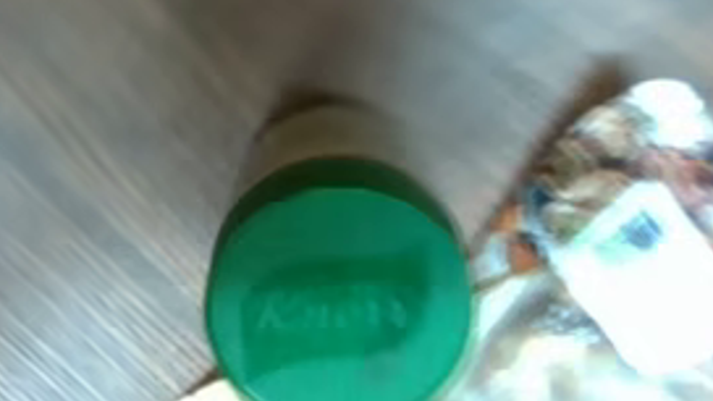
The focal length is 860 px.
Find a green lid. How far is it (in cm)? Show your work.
Pixel: (336, 286)
Endpoints: (208, 294), (470, 294)
Size in the image = 470 − 208 = 262 px
Actual size ≈ 6.2 cm
Depth = focal length × actual size / size in the image = 860 × 6.2 / 262 = 20.4 cm
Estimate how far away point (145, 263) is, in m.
0.291
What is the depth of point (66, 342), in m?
0.299
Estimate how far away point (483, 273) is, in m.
0.285
